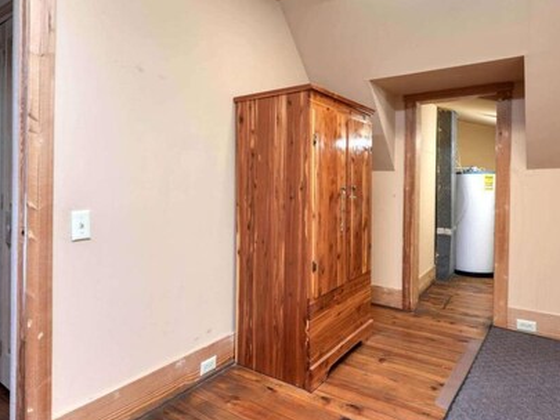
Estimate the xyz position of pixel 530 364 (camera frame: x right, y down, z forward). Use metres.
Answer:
(1.68, 1.02, 2.62)

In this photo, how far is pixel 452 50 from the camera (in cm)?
256

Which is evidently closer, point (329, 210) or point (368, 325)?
point (329, 210)

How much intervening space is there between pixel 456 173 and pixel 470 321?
227 cm

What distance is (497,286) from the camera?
10.7 ft

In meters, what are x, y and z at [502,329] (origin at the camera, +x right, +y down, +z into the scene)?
(1.84, 0.98, 3.20)

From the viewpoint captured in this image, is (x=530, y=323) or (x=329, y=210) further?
(x=530, y=323)

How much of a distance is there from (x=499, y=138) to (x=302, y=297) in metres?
2.27

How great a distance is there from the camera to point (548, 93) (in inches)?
99.3

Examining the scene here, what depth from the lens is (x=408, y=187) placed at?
3590mm

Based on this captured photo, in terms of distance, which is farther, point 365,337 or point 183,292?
point 365,337

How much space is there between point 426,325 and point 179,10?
10.1ft

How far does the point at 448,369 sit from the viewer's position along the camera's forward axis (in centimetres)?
254

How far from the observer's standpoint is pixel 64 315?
1.64 m

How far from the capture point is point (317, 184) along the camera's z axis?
2219 mm

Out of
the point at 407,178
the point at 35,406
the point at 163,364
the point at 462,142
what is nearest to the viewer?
the point at 35,406

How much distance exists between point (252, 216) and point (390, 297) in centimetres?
203

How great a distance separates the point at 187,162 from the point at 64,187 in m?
0.70

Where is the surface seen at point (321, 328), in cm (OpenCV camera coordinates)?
(25, 71, 234)

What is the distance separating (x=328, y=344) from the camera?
2429 millimetres

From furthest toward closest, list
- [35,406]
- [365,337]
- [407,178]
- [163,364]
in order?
[407,178] > [365,337] > [163,364] > [35,406]

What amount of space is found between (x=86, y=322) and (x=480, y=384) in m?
2.24

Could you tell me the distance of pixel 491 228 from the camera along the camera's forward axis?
15.9ft
